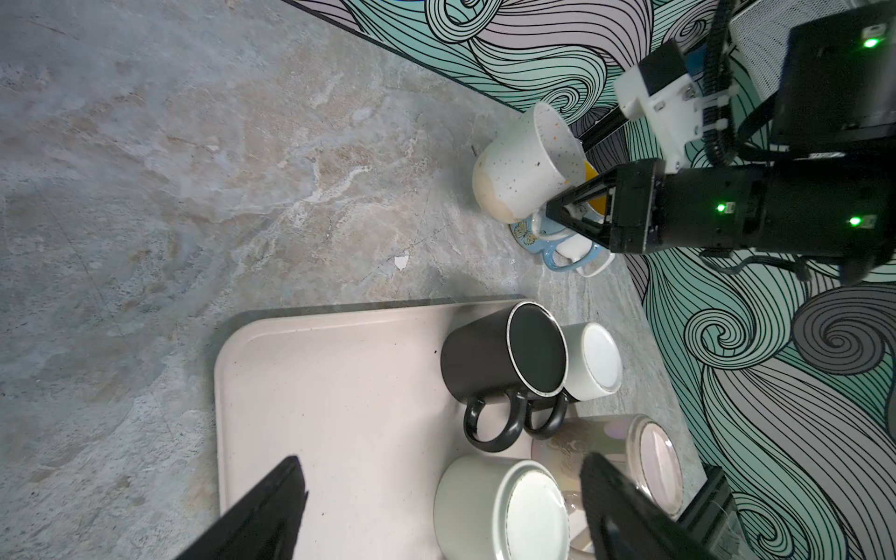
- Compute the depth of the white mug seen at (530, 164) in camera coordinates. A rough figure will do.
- approx. 12 inches
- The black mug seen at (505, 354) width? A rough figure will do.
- approx. 4 inches
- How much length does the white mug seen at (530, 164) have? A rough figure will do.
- approx. 5 inches
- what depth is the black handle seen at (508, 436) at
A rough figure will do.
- approx. 10 inches
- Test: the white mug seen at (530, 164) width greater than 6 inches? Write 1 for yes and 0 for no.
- 0
